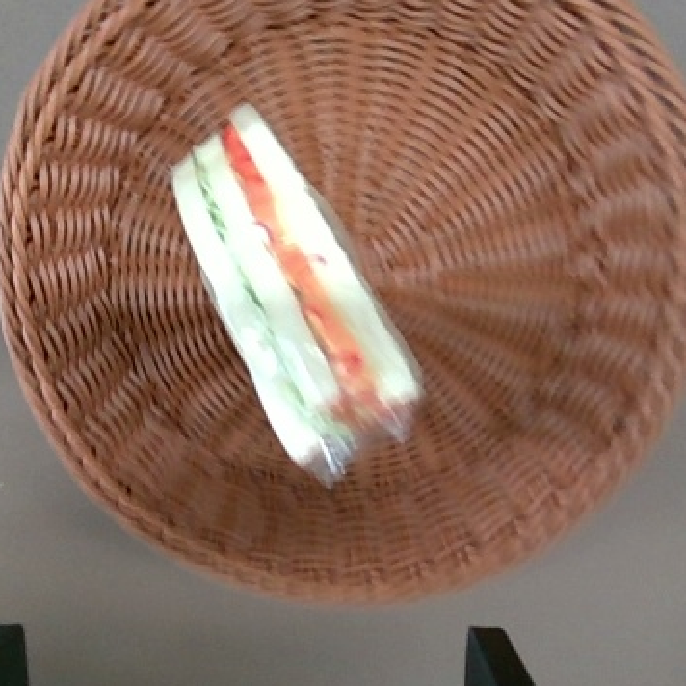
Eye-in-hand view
Measured at the fingertips, my distance to the round reddish-brown wicker basket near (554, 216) is 0.253 metres.
